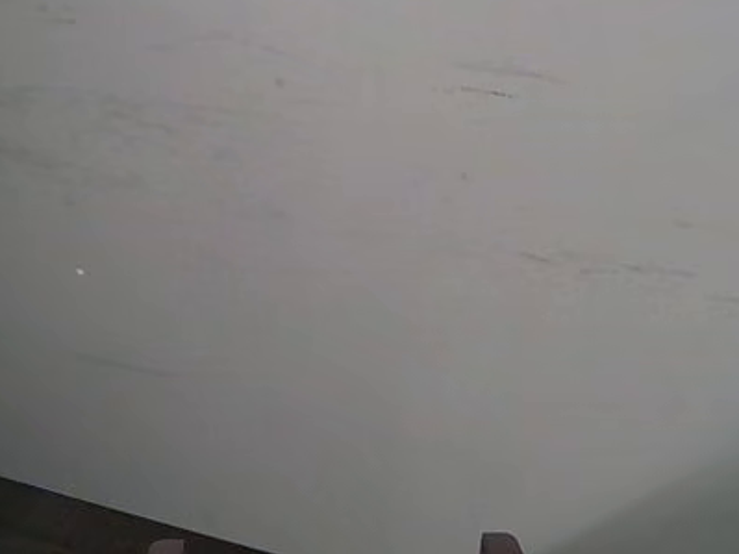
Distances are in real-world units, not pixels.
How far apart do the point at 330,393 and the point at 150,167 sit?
27.5cm

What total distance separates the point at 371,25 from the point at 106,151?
0.888 ft

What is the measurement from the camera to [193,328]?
0.703 meters

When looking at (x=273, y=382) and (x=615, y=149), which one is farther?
(x=273, y=382)

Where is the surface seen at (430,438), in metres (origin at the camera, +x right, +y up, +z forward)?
(0.057, -0.154, 0.702)

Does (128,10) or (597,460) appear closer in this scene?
(128,10)

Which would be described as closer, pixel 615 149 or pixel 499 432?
pixel 615 149

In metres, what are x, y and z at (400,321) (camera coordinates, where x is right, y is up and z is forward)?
(0.027, -0.041, 0.678)

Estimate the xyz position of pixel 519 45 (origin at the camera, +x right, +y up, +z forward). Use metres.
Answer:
(0.119, 0.187, 0.610)

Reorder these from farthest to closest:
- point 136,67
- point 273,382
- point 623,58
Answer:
1. point 273,382
2. point 136,67
3. point 623,58

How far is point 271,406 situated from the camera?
28.12 inches

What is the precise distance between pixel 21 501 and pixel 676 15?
0.579 meters

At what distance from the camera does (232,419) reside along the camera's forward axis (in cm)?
72.3

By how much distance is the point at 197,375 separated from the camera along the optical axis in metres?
0.715

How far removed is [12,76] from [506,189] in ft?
1.545

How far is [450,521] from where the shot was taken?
0.721 m

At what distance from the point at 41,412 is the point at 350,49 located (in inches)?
19.38

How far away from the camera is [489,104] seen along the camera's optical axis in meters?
0.624

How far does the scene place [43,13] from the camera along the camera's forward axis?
2.117ft

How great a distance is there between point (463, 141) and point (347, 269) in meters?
0.152

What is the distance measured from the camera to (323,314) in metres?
0.684

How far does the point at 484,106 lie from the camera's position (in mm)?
625

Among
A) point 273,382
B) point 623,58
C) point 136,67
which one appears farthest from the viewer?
point 273,382
